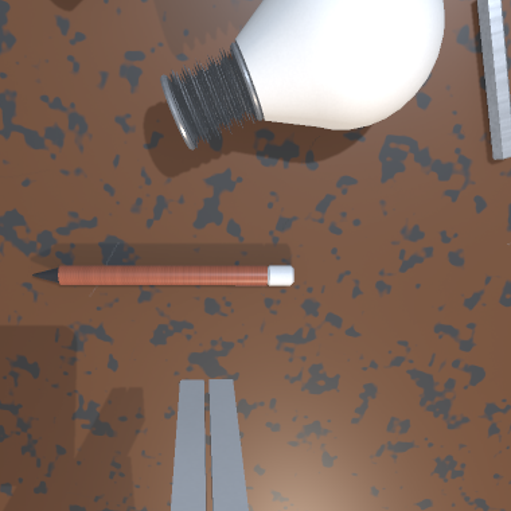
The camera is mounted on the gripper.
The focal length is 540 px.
### If I'm looking through this camera, how far away is the bulb at (323, 42)?
~146 mm

### What three-part shift, in the hand's frame, reaches the driver bit at (496, 74)?
102 mm to the right, 70 mm up, 103 mm forward

### How far are the gripper fingertips from the pen at (170, 274)?
~108 mm

### lateral offset of the bulb at (323, 42) from the gripper fingers?
32 mm to the right

### Would the spot at (296, 365) remain out ahead of the end effector after it moves 50 mm forward? (Y/N)
Y

### For the gripper to line up with the bulb at (323, 42), what vertical move in the gripper's frame is needed?
76 mm up

### Does the spot at (296, 365) appear on the left or right relative to the tool tip?
right

